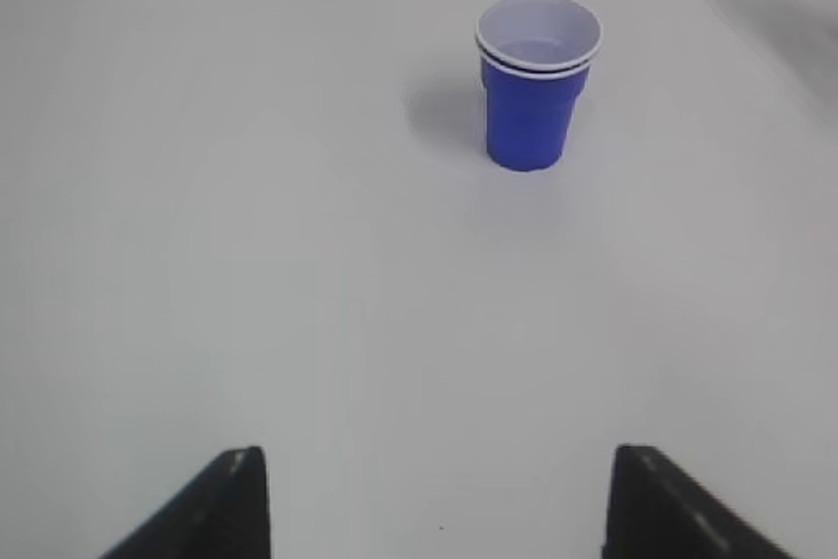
Input: In the direction the fingers point, how far is the cup at (536,38) ahead of the jaws?
(1) 86 cm
(2) 41 cm
Output: (2) 41 cm
Input: To point the jaws dead-on at the cup at (536,38), how much should they move horizontally and vertically in the gripper's frame?
(1) 6 cm to the left; 4 cm up
(2) 6 cm to the left; 4 cm down
(3) 6 cm to the right; 4 cm up
(4) 6 cm to the right; 4 cm down
Output: (3) 6 cm to the right; 4 cm up
